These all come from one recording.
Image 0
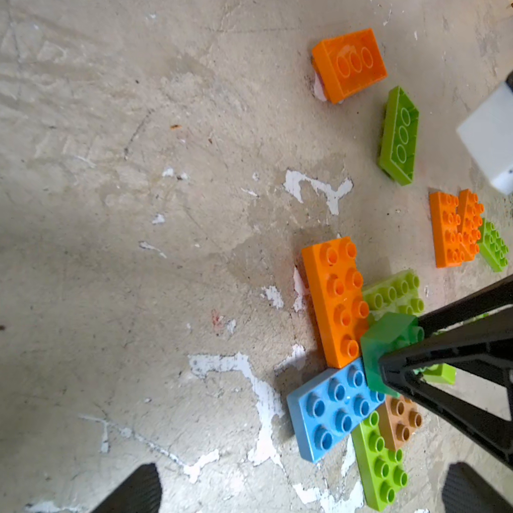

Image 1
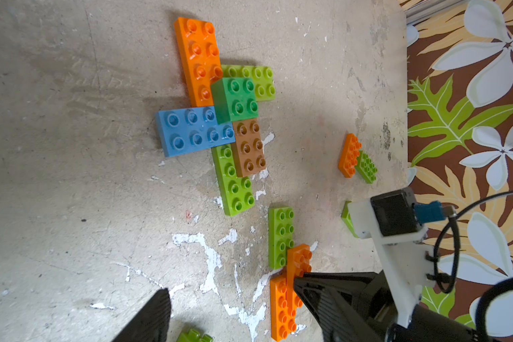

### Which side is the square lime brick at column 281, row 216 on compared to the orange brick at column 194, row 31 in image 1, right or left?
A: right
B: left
A

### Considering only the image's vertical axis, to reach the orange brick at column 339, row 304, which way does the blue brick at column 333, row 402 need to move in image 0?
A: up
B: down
A

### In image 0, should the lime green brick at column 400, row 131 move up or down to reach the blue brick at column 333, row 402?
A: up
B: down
B

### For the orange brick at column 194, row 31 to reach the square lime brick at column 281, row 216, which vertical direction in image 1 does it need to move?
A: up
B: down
B

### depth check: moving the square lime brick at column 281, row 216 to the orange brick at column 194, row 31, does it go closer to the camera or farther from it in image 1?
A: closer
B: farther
A

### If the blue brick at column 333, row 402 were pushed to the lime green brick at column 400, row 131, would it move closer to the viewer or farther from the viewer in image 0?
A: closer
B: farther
B

